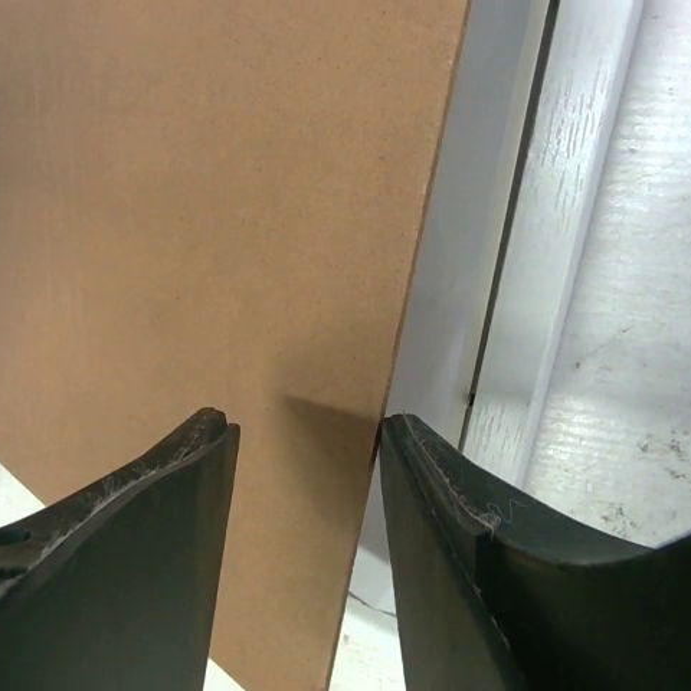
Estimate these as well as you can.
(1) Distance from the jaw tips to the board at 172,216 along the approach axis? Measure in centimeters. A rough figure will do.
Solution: 7 cm along the approach axis.
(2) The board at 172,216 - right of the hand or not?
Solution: No
